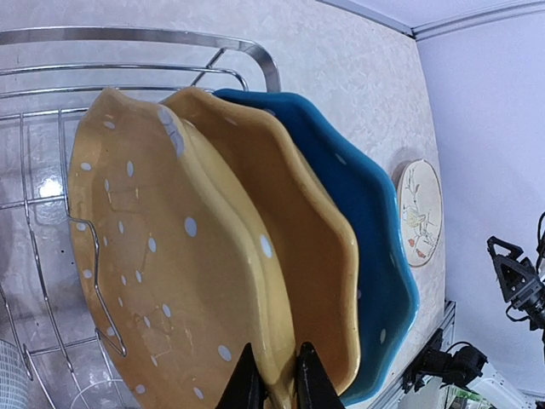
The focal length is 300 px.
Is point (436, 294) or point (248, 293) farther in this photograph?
point (436, 294)

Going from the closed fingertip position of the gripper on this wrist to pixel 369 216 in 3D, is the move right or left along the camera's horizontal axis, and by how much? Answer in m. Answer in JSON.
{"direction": "right", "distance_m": 0.035}

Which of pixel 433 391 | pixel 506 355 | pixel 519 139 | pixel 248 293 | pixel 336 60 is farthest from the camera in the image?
pixel 433 391

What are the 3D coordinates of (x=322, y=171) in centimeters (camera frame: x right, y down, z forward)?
(2.0, -1.4, 12.0)

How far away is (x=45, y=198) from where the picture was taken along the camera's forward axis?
18.6cm

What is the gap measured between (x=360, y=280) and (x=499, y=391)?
25.69 inches

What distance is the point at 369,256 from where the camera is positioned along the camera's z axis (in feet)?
0.373

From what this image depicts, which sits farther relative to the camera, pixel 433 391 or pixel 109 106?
pixel 433 391

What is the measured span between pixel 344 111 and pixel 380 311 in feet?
1.105

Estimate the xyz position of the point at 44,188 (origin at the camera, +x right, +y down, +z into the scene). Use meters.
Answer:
(-0.176, -0.013, 0.185)

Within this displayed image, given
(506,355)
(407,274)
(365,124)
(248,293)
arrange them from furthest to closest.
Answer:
(506,355) > (365,124) > (407,274) > (248,293)

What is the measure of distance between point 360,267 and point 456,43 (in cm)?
72.0

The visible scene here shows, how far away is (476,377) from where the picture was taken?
462 millimetres

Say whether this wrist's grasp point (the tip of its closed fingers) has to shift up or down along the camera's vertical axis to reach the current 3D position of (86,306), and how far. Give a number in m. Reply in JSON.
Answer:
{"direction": "down", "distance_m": 0.032}

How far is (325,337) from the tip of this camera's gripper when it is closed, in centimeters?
2.2

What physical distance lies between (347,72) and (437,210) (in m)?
0.345

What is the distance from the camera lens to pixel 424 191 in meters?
0.532

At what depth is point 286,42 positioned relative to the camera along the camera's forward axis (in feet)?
1.088

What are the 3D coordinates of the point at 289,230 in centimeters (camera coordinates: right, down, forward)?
(0.6, 0.9, 11.0)

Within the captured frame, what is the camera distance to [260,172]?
114 millimetres

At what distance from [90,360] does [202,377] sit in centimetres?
15.9

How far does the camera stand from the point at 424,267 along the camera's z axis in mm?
567

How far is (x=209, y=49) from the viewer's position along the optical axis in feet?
0.885

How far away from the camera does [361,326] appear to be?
0.388 ft

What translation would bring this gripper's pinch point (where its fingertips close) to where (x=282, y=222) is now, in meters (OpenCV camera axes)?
(0.002, -0.044, 0.017)

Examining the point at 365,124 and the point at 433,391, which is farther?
the point at 433,391

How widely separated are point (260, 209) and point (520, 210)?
71.3 centimetres
